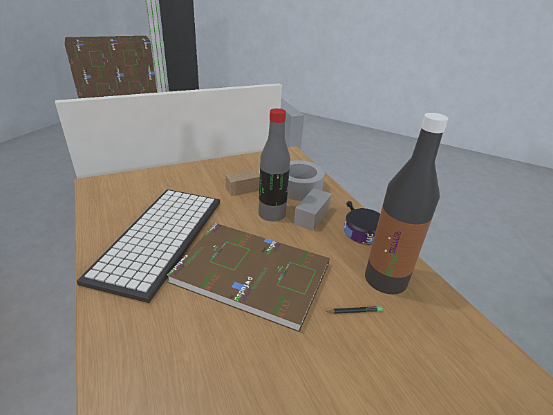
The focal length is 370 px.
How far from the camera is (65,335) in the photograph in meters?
1.516

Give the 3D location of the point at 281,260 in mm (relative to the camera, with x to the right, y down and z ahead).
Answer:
(9, 95, 655)

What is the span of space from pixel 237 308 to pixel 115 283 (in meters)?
0.203

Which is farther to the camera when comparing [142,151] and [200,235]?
[142,151]

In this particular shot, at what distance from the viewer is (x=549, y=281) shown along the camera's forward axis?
1940 mm

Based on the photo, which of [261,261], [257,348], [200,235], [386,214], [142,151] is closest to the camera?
[257,348]

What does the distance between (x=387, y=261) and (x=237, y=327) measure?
25.9 cm

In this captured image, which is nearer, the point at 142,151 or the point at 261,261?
the point at 261,261

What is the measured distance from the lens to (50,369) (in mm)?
1394

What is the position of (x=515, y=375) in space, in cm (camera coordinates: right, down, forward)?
(33.4, 23.5, 51.1)

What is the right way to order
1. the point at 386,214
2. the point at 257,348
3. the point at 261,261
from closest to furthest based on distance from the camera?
the point at 257,348
the point at 386,214
the point at 261,261

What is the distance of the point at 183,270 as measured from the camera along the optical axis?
62.2 centimetres

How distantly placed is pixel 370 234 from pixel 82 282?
51.7cm

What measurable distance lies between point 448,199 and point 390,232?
2257 millimetres

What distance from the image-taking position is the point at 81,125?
0.959 metres

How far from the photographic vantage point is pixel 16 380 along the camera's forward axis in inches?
53.23

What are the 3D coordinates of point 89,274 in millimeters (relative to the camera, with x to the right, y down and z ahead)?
(-309, 110, 604)

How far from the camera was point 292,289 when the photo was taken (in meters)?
0.599

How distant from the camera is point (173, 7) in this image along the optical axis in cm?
231.5

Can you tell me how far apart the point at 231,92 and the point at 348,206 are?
0.509m

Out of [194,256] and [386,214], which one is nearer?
[386,214]

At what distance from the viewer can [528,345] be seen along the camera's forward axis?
1597 mm

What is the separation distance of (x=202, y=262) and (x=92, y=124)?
0.579m
